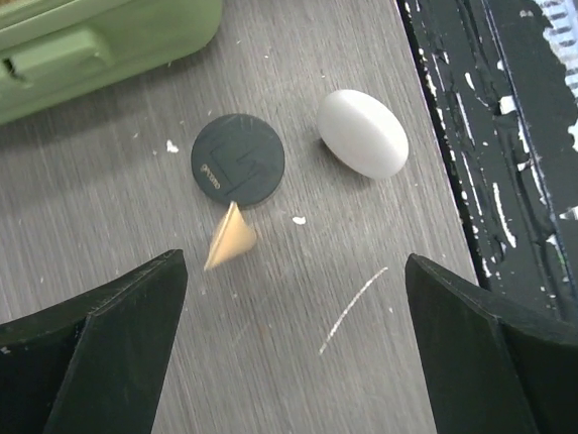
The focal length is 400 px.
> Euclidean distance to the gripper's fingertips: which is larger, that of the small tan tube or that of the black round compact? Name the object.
The black round compact
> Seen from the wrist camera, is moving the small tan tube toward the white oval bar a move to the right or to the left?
Right
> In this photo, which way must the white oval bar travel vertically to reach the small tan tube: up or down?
Down
